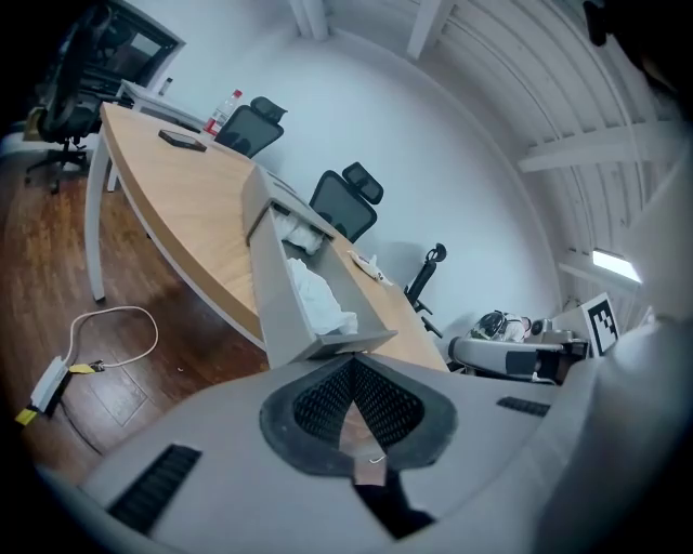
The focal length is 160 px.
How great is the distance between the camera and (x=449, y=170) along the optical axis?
1433mm

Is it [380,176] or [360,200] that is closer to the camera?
[360,200]

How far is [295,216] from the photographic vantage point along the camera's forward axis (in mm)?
212

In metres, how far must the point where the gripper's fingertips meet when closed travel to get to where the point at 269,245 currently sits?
0.125

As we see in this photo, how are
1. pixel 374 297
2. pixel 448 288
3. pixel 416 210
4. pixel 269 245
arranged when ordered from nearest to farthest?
pixel 269 245 < pixel 374 297 < pixel 416 210 < pixel 448 288

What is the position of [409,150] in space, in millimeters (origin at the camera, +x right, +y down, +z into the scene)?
(639, -1309, 1396)

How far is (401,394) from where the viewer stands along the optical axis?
64mm

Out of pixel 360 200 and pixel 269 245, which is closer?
pixel 269 245

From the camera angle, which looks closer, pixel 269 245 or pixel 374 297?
pixel 269 245

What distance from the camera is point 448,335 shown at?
6.554 ft

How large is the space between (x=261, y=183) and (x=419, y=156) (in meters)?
1.861

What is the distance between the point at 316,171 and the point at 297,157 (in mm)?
266

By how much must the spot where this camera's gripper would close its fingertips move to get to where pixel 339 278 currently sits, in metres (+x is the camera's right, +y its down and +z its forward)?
(-0.020, -0.050, 0.116)

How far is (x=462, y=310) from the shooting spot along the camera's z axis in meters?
1.890

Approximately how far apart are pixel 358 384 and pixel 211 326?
40.66 inches

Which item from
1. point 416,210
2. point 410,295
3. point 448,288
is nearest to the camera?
point 410,295

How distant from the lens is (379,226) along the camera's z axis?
1658 millimetres

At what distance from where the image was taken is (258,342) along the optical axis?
0.136m

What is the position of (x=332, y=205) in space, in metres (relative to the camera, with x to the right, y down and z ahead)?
(-0.111, -0.513, 1.114)

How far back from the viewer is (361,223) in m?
1.256

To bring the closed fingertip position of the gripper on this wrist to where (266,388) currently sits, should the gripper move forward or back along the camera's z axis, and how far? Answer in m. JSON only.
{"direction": "back", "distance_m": 0.046}

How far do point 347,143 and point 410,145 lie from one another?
0.667 meters

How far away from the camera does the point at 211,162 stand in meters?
0.302

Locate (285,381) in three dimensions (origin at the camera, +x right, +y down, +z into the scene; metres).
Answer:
(-0.032, 0.053, 0.071)

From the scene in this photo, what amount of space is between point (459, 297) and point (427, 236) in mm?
913

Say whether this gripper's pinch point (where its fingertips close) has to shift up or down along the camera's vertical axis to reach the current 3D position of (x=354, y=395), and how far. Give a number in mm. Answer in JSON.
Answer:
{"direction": "down", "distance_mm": 28}

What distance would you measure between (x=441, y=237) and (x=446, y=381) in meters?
1.942
